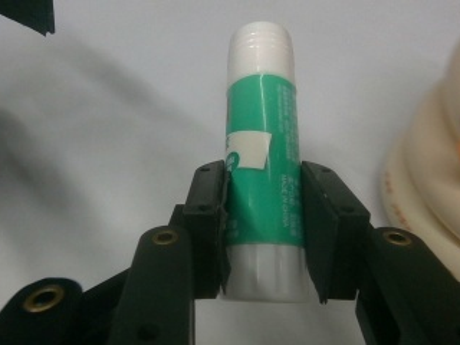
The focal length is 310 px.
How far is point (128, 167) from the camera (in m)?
0.19
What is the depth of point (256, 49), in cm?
10.0
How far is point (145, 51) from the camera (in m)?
0.25
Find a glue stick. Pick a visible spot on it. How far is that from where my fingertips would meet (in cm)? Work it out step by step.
Where the fingertips would meet: at (255, 190), depth ≈ 11.2 cm
Glue stick: at (263, 230), depth ≈ 7.7 cm
Forward = object depth - fingertip depth = 7.7 - 11.2 = -3.5 cm
Right of the fingertips ≈ -0.1 cm
Down from the fingertips ≈ 0.8 cm
Straight-line distance = √(forward² + right² + down²) = √((-3.5)² + (-0.1)² + 0.8²) = 3.6 cm
